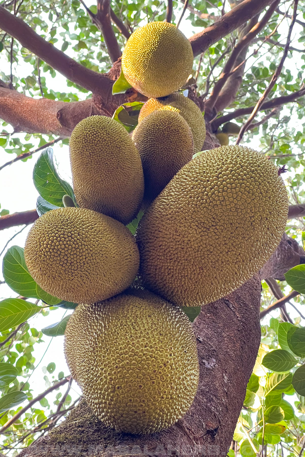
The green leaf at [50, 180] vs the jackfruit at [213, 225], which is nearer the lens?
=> The jackfruit
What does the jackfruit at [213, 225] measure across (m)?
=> 0.27 m
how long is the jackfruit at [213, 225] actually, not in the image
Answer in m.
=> 0.38 m
